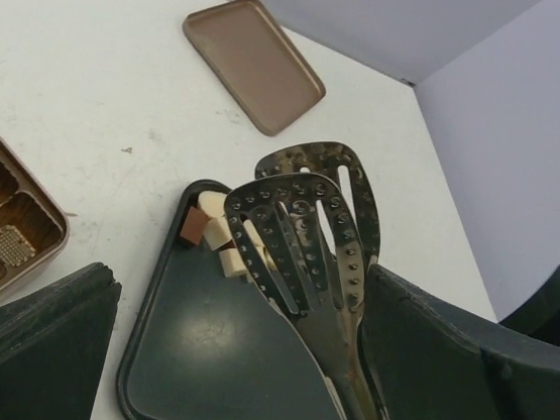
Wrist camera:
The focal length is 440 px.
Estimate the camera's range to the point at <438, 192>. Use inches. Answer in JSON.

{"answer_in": 32.6}

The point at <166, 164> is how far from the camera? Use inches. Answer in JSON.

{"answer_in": 17.3}

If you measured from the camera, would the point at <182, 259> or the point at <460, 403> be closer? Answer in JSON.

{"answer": "point at <460, 403>"}

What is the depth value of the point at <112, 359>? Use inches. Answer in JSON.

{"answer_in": 12.9}

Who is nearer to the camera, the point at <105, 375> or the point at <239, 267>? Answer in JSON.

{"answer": "point at <105, 375>"}

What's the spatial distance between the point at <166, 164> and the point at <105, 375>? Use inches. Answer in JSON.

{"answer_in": 8.3}

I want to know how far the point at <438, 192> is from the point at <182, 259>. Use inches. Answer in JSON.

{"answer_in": 22.6}

